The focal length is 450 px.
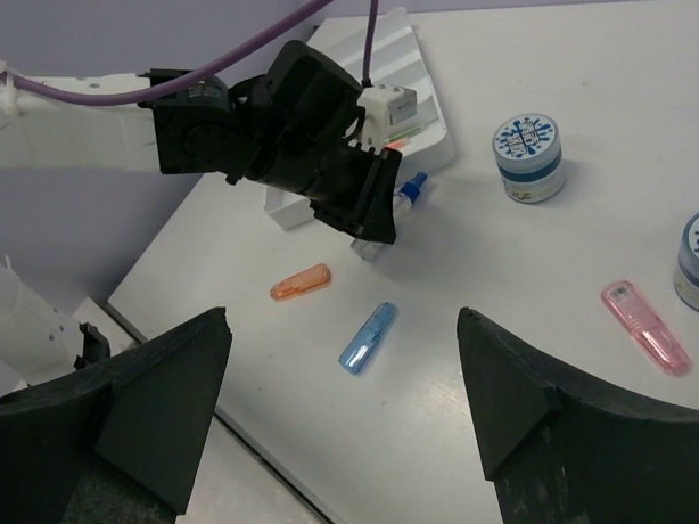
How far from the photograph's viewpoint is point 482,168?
532 mm

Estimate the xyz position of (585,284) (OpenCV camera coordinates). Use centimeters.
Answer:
(21.9, 2.1, 40.7)

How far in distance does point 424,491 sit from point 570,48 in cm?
55.1

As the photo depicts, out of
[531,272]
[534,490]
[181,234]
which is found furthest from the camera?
[181,234]

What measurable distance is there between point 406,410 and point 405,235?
20.6 cm

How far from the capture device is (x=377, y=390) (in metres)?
0.453

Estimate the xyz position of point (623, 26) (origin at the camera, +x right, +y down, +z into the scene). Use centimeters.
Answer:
(33.9, -29.1, 53.9)

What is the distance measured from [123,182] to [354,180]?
0.526m

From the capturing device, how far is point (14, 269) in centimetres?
69.5

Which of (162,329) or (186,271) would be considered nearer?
(162,329)

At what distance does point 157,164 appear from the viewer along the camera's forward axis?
0.339m

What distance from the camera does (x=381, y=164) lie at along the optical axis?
43.6 centimetres

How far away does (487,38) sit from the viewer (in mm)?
648

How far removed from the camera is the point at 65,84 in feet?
1.014

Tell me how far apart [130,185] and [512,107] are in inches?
25.00

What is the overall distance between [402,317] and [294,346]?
0.138 metres

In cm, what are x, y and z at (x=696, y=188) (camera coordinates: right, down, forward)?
(32.2, -6.8, 40.3)

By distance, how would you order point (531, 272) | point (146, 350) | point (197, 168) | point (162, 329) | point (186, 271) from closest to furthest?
point (146, 350), point (197, 168), point (531, 272), point (162, 329), point (186, 271)

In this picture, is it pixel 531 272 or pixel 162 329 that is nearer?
pixel 531 272

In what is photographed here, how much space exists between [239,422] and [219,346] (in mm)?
416

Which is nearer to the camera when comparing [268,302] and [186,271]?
[268,302]

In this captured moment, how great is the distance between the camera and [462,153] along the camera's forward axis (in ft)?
1.829

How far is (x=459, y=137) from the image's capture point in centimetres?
57.4
